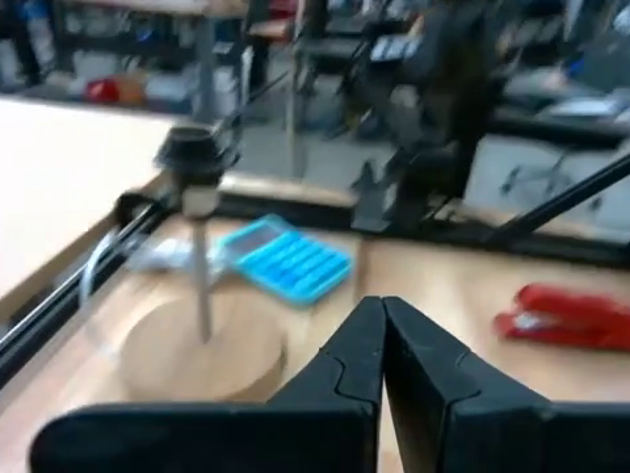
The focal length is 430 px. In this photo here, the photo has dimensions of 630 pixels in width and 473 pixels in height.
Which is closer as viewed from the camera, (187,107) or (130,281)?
(130,281)

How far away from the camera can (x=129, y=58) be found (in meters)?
2.910

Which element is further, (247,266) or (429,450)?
(247,266)

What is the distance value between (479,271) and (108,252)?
483 millimetres

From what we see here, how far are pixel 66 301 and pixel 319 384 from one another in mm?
467

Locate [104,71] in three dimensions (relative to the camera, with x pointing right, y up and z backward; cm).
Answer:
(-134.7, 105.7, -281.6)

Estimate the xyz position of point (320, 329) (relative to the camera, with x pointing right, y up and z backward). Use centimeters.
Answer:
(0.7, -9.9, -45.4)

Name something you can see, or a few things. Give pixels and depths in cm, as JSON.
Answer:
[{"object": "disc", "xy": [204, 348], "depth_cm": 38.1}]

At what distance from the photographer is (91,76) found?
2713 mm

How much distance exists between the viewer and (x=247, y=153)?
315.2 centimetres

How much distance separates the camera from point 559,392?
1.299 ft

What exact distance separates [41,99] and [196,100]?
108.2cm

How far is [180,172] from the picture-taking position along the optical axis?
0.995 feet

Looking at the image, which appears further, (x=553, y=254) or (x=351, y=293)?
(x=553, y=254)

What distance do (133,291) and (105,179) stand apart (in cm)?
32.5

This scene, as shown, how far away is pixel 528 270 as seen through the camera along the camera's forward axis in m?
0.591

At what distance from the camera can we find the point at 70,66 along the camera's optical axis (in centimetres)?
296.8

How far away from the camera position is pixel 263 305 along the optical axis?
480mm
